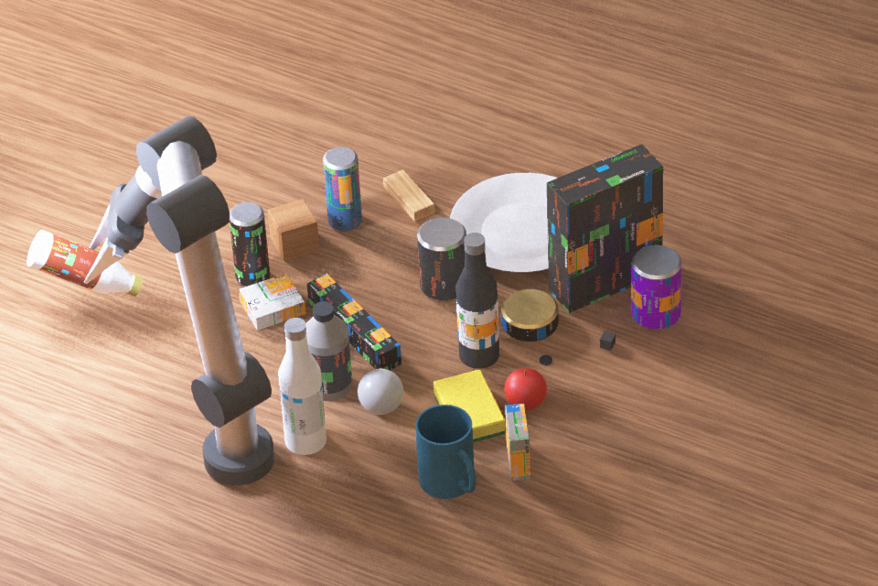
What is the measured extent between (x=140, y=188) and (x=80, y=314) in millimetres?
365

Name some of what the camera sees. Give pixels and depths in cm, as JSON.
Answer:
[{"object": "can", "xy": [657, 287], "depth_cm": 503.2}]

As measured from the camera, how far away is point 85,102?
5529 mm

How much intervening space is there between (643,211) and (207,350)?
2.385 ft

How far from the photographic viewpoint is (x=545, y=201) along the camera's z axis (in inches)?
208.76

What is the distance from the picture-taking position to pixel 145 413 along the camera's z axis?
5.01 meters

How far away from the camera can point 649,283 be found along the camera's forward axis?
16.500 ft

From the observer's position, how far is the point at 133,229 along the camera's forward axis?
492.4cm

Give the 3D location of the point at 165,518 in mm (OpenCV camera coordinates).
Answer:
(-389, 320, 4856)

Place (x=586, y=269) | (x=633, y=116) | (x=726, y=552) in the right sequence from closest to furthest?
(x=726, y=552) < (x=586, y=269) < (x=633, y=116)

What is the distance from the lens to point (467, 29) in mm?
5626

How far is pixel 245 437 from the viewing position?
4862 millimetres

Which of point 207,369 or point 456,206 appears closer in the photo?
point 207,369

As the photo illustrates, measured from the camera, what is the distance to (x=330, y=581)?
4.76 m

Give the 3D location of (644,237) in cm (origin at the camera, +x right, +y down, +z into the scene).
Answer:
(30.7, -8.3, 511.0)

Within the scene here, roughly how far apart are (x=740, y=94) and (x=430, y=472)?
0.99 m

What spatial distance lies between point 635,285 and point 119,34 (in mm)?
1094
